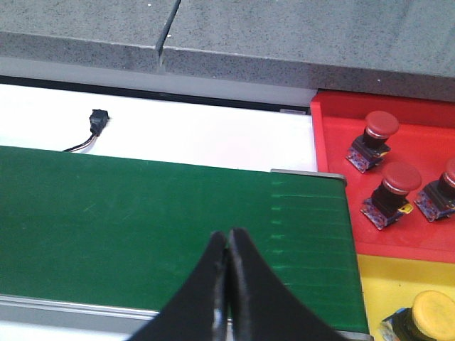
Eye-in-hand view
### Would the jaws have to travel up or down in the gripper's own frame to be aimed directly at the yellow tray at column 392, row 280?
down

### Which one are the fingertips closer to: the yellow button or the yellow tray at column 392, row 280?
the yellow button

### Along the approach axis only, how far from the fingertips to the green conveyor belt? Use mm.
approximately 171 mm

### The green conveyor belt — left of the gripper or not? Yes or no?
yes

